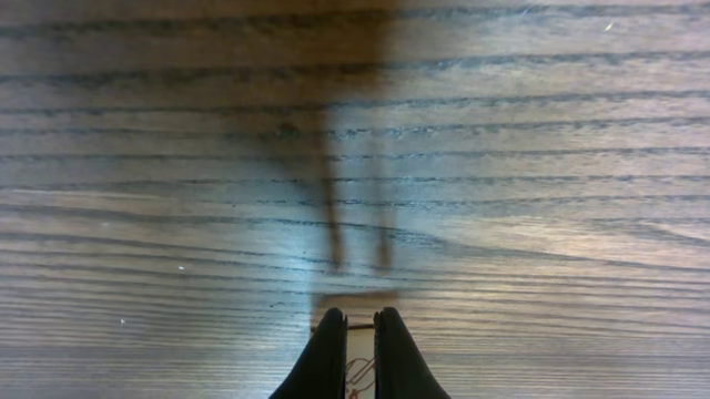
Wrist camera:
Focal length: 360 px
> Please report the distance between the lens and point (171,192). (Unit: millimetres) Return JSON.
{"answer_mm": 79}
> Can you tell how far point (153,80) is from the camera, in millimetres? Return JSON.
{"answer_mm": 62}
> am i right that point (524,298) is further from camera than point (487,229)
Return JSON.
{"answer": true}
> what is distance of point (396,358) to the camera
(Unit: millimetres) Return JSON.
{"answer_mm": 67}
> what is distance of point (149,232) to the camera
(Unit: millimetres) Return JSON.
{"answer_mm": 87}
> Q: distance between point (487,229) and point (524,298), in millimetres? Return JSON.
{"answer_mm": 38}
